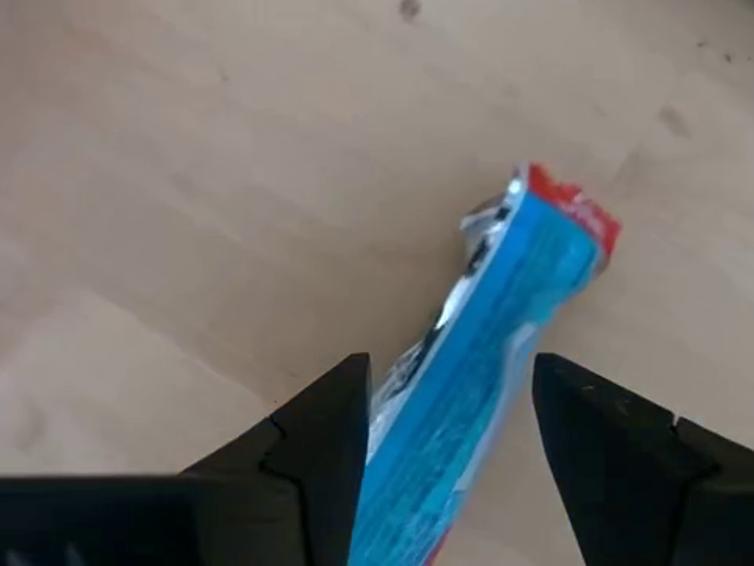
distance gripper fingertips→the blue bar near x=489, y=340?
0.017 metres.
